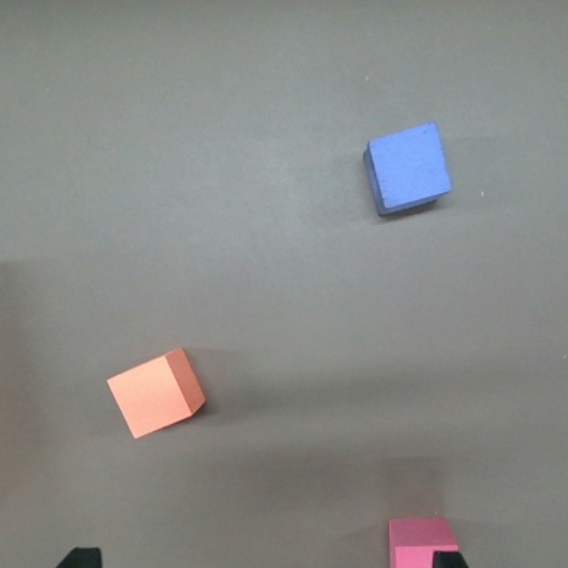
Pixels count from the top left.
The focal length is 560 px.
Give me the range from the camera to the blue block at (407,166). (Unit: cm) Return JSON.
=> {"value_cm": 46.9}
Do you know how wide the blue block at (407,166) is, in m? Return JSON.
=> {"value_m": 0.064}
